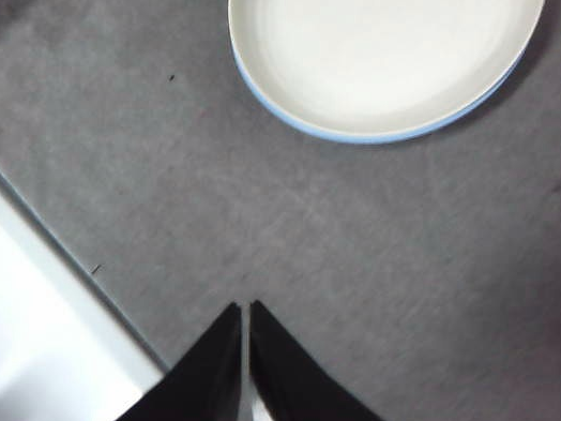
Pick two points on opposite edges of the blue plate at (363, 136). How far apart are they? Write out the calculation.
Actual span ≈ 18.6 cm
Edges: (231, 45), (527, 45)
Apparent span = 527 − 231 = 296 px
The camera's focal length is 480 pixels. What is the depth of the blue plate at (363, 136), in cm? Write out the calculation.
Distance = focal length × actual span ÷ apparent span = 480 × 18.6 ÷ 296 = 30.2 cm
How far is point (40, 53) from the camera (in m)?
0.416
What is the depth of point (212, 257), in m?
0.339
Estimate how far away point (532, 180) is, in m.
0.298
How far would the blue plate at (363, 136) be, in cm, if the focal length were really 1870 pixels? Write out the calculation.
Distance = focal length × actual span ÷ apparent span = 1870 × 18.6 ÷ 296 = 117.5 cm
